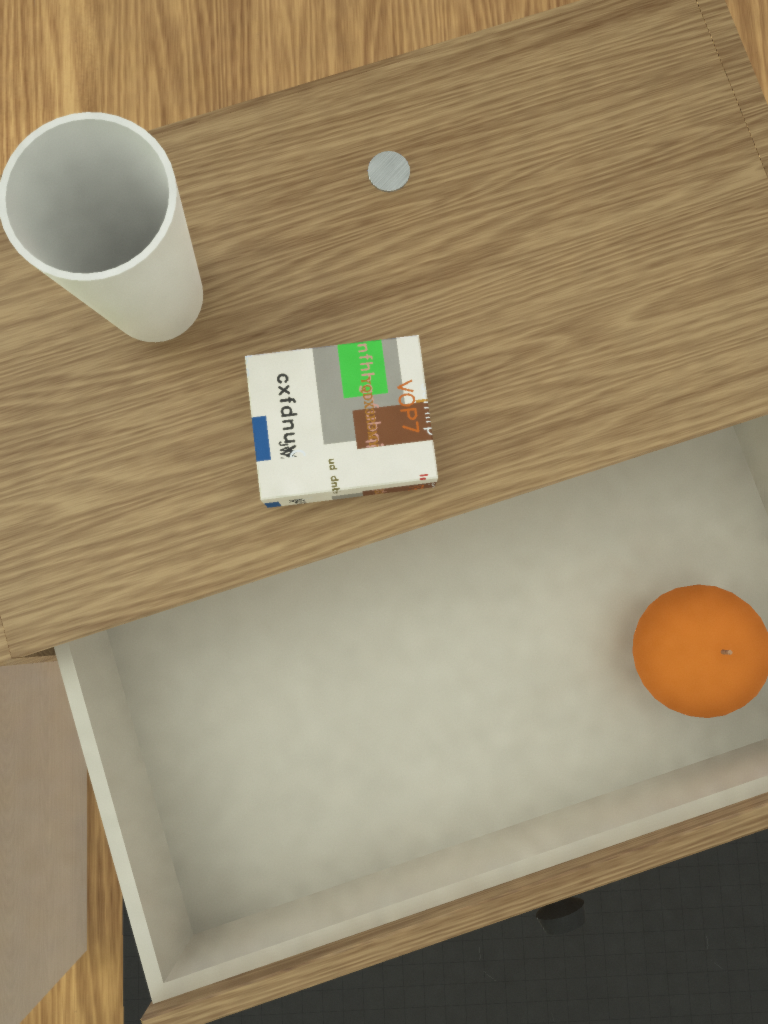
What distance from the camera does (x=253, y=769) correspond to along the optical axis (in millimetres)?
555

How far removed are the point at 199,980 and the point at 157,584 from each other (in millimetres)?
206

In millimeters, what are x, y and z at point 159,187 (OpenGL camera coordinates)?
(-101, 146, -407)

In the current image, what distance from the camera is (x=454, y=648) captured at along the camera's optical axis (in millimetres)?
565

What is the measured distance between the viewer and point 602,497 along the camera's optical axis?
0.578m

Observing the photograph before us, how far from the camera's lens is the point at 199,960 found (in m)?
0.487

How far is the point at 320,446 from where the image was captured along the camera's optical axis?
439mm

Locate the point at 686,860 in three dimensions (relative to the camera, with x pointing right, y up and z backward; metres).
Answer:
(0.334, -0.385, -1.001)

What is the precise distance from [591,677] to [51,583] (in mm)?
322

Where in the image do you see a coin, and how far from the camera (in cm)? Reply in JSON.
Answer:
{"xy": [388, 171], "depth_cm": 48.7}

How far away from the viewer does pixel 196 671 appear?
22.16 inches

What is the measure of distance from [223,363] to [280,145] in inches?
4.91

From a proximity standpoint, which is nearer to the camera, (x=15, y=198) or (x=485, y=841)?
(x=15, y=198)

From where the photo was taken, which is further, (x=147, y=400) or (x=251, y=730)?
(x=251, y=730)

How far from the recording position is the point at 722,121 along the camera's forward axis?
49.3cm

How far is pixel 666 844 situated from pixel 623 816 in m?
0.036

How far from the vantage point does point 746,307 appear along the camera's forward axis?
0.480 metres

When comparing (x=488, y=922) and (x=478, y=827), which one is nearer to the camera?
(x=488, y=922)
